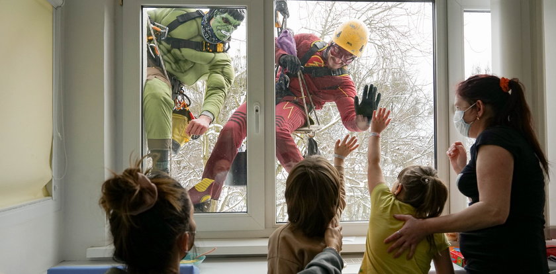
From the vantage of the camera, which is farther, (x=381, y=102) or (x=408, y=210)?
(x=381, y=102)

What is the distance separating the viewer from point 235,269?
6.72ft

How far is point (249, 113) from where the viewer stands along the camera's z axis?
7.45 ft

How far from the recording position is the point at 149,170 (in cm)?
113

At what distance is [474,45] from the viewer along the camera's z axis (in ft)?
7.60

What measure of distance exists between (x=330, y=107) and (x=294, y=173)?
3.58 ft

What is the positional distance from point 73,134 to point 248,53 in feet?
3.09

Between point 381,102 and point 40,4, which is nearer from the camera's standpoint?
point 40,4

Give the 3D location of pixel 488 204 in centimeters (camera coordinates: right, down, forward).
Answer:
(64, 21, 135)

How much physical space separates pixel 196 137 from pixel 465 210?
138 cm

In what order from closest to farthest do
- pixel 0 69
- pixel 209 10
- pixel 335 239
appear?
1. pixel 335 239
2. pixel 0 69
3. pixel 209 10

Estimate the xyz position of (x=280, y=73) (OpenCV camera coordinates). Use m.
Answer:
(0.02, -0.33, 2.32)

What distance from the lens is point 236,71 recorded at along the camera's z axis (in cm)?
230

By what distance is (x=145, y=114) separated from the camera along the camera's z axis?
2.28 meters

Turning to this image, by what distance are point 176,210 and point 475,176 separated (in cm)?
99

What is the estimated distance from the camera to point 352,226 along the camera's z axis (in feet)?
7.64

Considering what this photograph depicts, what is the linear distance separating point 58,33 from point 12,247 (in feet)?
3.23

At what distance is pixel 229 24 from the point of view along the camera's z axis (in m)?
2.28

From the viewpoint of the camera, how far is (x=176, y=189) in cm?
104

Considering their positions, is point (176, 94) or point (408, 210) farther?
point (176, 94)

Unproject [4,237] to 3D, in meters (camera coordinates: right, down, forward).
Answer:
(-1.01, 0.37, 1.62)

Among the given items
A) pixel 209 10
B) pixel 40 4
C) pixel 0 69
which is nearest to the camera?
pixel 0 69

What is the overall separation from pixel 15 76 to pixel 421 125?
6.33ft
